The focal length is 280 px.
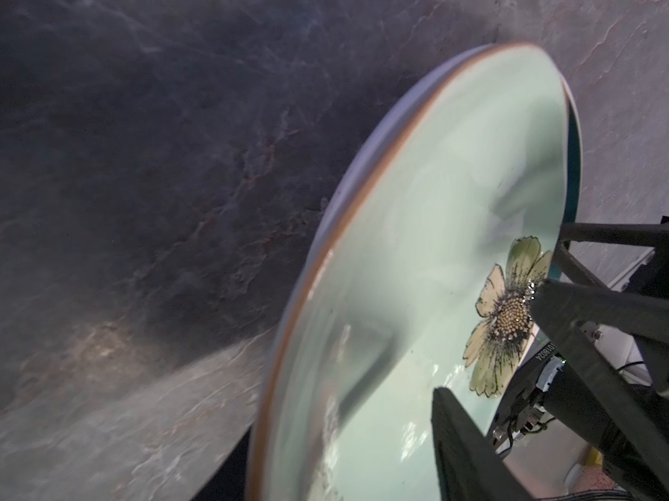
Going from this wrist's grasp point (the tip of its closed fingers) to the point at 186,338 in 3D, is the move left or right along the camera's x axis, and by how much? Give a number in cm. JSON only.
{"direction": "left", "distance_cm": 6.0}

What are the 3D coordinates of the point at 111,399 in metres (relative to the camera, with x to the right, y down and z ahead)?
(-0.074, 0.047, 0.103)

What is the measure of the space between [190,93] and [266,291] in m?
0.067

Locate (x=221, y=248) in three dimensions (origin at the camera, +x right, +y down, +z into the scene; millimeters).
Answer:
(-39, -1, 102)

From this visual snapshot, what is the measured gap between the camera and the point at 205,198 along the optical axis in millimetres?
95

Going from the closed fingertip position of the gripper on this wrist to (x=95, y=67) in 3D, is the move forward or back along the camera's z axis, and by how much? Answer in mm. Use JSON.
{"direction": "back", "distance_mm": 19}

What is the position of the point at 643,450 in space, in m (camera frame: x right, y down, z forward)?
(0.104, 0.063, 0.087)

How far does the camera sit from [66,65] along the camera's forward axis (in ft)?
0.241

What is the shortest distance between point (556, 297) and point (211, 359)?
13.4 cm

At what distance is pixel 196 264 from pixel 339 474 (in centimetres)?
9.3

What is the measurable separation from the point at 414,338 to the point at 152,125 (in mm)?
121

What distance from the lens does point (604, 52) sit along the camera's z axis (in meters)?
0.167

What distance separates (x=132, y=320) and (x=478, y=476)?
106mm

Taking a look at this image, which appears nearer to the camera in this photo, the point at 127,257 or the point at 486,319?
the point at 127,257

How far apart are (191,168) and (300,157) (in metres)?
0.035

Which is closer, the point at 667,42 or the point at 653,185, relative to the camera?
the point at 667,42

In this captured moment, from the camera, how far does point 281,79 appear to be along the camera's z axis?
93mm

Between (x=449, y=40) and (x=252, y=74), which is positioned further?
(x=449, y=40)

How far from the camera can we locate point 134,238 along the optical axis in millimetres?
90

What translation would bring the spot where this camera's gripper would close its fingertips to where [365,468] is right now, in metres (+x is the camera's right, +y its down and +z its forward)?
(0.007, 0.040, 0.030)

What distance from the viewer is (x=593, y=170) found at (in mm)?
206

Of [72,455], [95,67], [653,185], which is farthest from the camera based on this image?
[653,185]

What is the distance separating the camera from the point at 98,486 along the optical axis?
111mm

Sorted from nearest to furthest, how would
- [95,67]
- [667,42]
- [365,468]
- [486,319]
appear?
1. [95,67]
2. [365,468]
3. [486,319]
4. [667,42]

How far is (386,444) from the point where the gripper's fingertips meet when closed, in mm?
55

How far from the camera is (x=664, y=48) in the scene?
7.87 inches

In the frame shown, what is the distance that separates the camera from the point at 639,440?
8.7 centimetres
